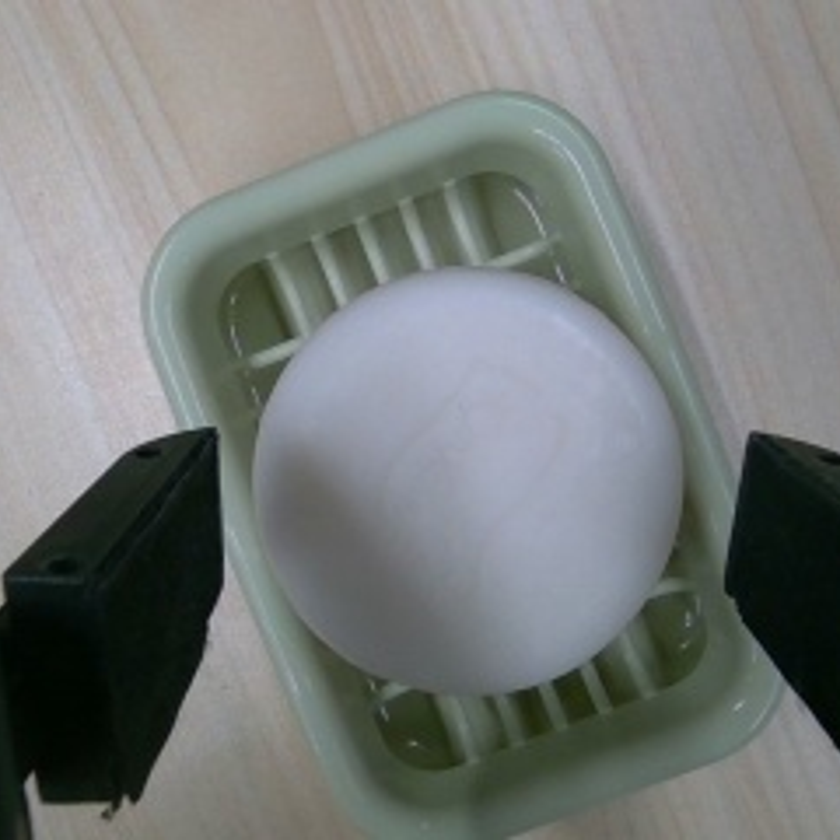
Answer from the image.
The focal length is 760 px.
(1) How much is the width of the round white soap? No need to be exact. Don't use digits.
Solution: Six centimetres.
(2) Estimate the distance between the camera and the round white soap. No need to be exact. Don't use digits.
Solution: Eleven centimetres.
